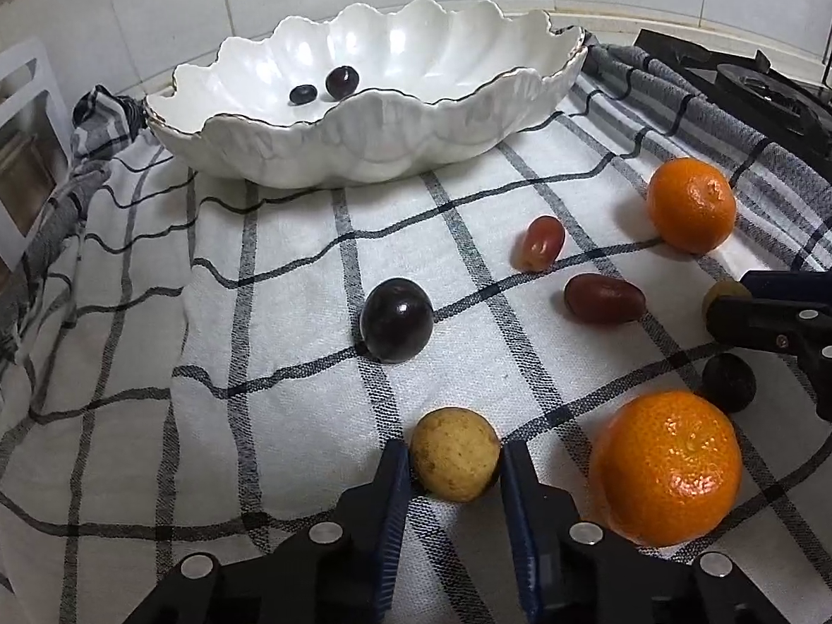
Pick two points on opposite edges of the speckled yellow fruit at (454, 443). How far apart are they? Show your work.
Actual span ≈ 2.7 cm
Edges: (446, 501), (460, 407)
Apparent span = √((460 − 446)² + (501 − 407)²) = 95 px
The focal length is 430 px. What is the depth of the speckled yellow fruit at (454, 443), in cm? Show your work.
Depth = focal length × actual span ÷ apparent span = 430 × 2.7 ÷ 95 = 12.2 cm
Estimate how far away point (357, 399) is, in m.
0.146
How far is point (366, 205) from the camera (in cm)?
21.1
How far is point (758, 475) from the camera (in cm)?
12.1
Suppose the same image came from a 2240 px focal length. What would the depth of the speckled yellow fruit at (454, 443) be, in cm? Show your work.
Depth = focal length × actual span ÷ apparent span = 2240 × 2.7 ÷ 95 = 63.7 cm
